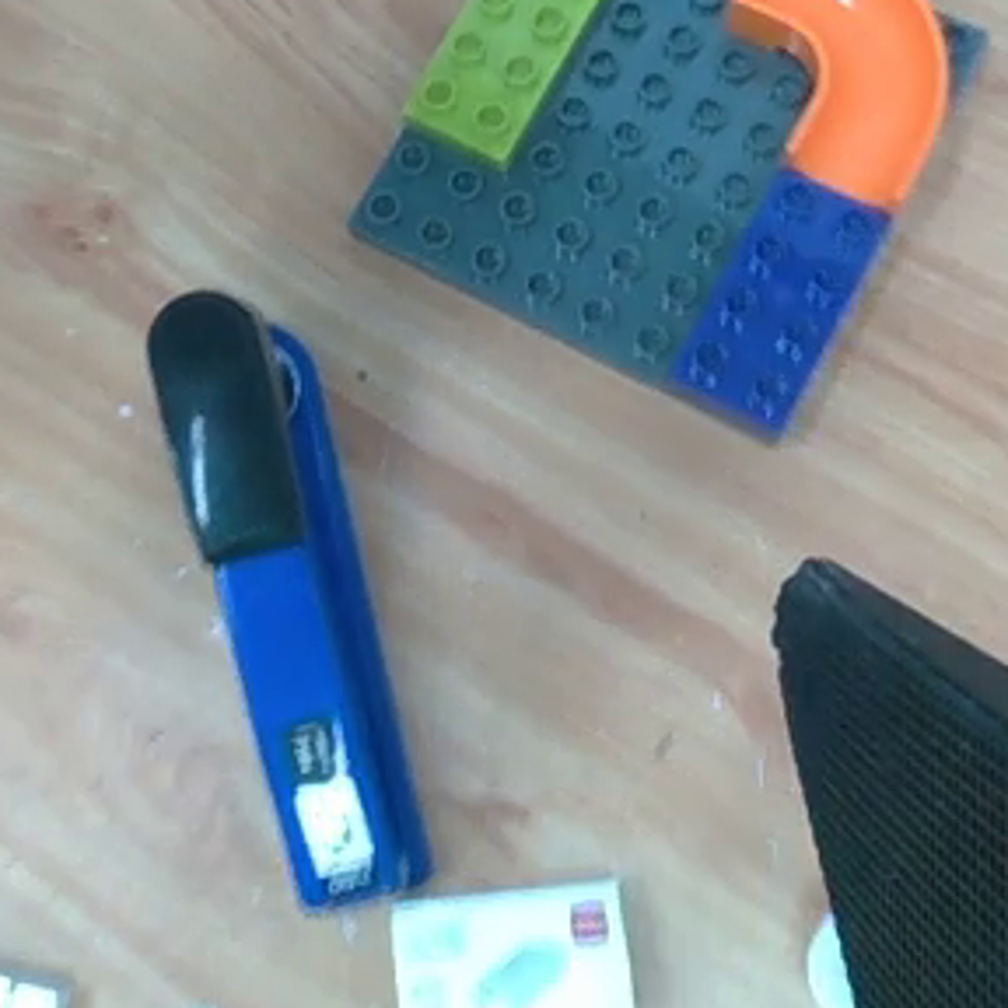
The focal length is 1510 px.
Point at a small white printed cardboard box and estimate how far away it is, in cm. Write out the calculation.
Position in the image: (509, 957)
Edges: (396, 973), (629, 953)
Size in the image = √((629 − 396)² + (973 − 953)²) = 234 px
Actual size ≈ 5.4 cm
Distance = focal length × actual size / size in the image = 1510 × 5.4 / 234 = 34.8 cm
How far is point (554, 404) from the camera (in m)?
0.399
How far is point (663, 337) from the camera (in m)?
0.387
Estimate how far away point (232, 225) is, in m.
0.423
